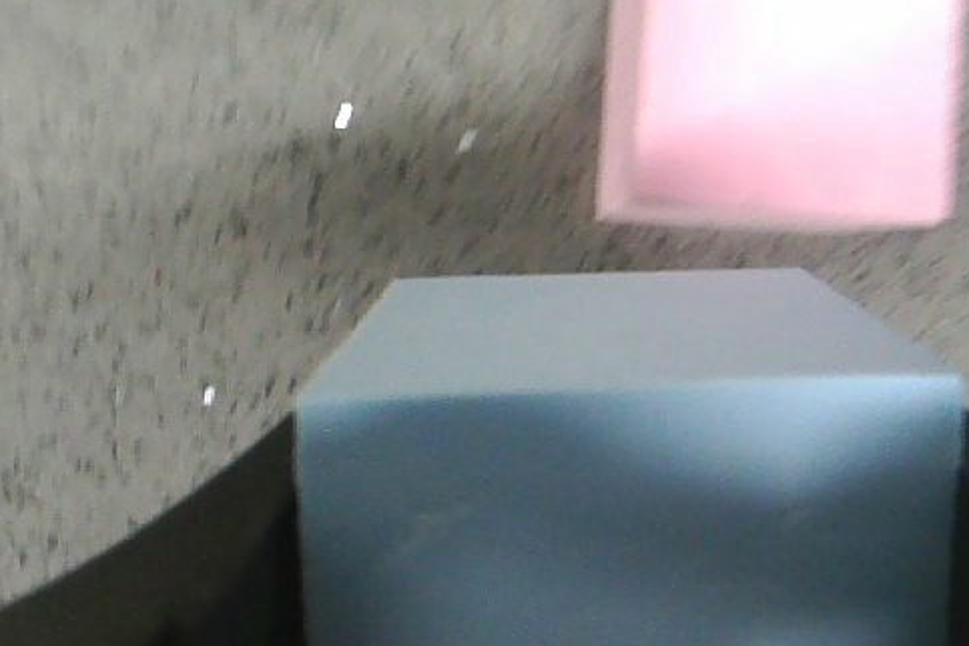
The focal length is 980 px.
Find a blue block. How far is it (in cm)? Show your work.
Location: (616, 508)
Edges: (301, 509), (951, 509)
Size in the image = 951 − 301 = 650 px
Real size ≈ 6.0 cm
Depth = focal length × real size ÷ size in the image = 980 × 6.0 ÷ 650 = 9.0 cm
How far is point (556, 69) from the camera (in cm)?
24.4
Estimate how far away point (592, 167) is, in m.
0.245
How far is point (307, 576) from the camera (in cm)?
8.8
